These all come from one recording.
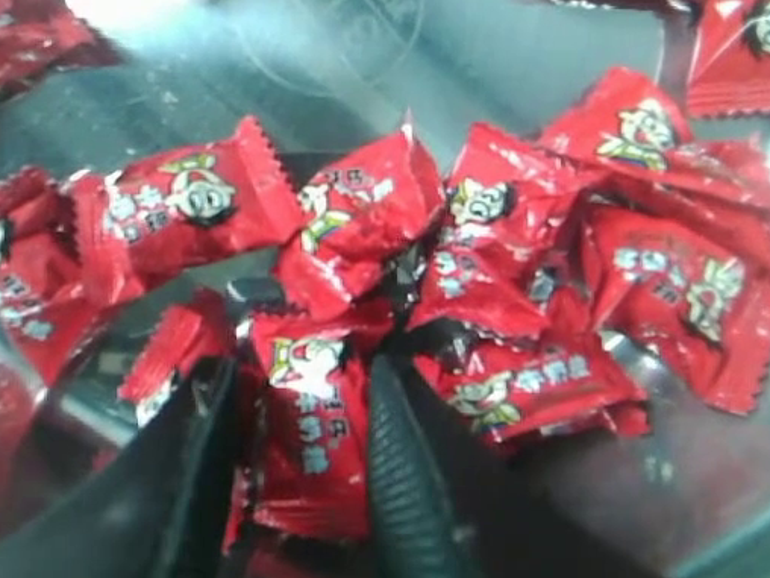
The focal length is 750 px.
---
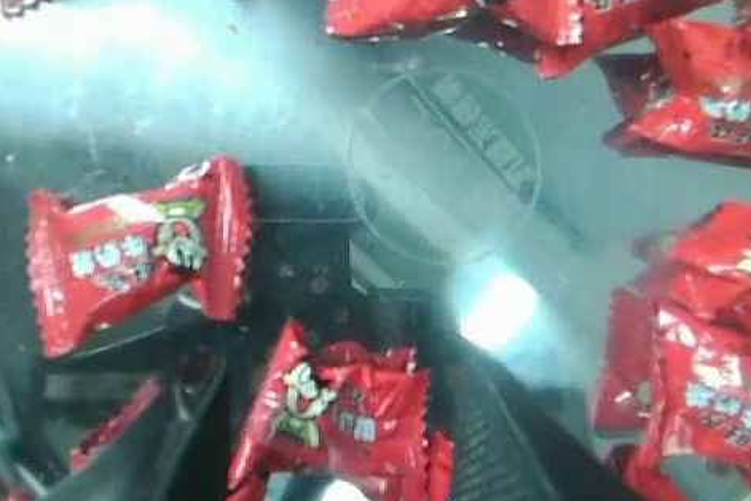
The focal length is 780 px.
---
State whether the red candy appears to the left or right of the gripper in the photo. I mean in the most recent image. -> left
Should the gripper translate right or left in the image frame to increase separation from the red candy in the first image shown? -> left
